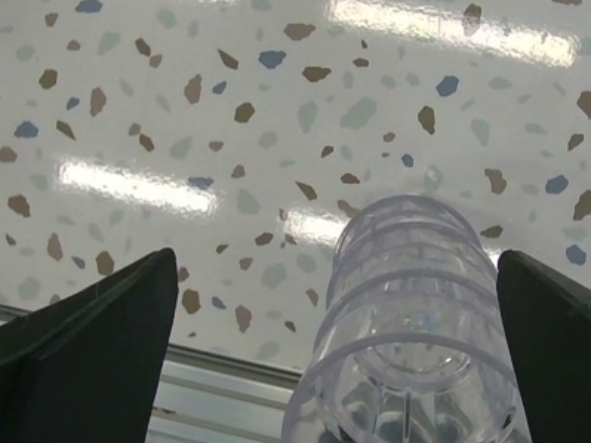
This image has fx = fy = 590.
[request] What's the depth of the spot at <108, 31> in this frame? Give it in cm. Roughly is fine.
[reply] 41cm.
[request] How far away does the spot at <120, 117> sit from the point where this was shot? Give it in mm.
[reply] 424mm.
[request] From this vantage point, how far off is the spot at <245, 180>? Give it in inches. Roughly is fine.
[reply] 16in.
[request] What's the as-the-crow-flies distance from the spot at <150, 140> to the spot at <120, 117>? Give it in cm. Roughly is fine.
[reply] 3cm.
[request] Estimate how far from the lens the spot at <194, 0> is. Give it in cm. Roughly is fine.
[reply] 40cm.
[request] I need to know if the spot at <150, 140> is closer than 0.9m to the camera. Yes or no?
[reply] Yes.
